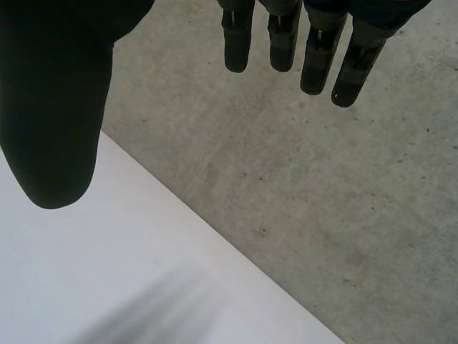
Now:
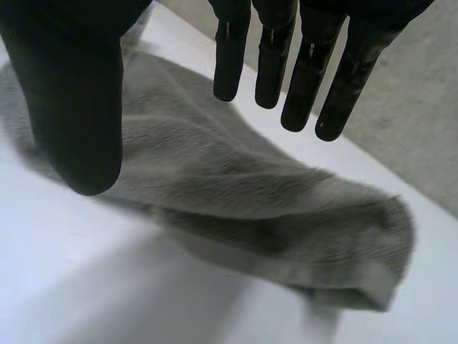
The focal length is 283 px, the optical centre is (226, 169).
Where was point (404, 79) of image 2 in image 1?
[277, 195]
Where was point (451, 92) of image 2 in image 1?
[312, 210]
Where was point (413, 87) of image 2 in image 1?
[285, 202]
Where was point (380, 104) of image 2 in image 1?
[259, 214]
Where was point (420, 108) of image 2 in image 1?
[291, 222]
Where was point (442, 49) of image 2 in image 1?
[303, 174]
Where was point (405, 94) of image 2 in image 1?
[278, 208]
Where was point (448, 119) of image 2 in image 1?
[312, 233]
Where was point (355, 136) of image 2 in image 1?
[239, 243]
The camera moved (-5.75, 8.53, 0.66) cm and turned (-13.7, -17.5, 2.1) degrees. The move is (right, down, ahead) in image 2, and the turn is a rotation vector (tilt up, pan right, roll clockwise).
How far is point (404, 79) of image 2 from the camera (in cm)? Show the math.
Match in image 1: (277, 195)
Lens distortion: small
With the camera's turn undone = (277, 195) rotated by (13.7, 17.5, -2.1) degrees = (376, 122)
Shift in y = 122 - 79 = 43 px
Pixels from centre = 122 - 169 = -47 px
Depth = (focal length · move down - pixels from centre · move ahead) / shift = (283 · 8.53 - (-47) · 0.66) / 43 = (2413.99 - (-31.02)) / 43 = 2445.01 / 43 = 56.9 cm
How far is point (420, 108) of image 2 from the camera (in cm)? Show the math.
Match in image 1: (291, 222)
Lens distortion: small
With the camera's turn undone = (291, 222) rotated by (13.7, 17.5, -2.1) degrees = (392, 151)
Shift in y = 151 - 108 = 43 px
Pixels from centre = 151 - 169 = -18 px
Depth = (focal length · move down - pixels from centre · move ahead) / shift = (283 · 8.53 - (-18) · 0.66) / 43 = (2413.99 - (-11.88)) / 43 = 2425.87 / 43 = 56.4 cm
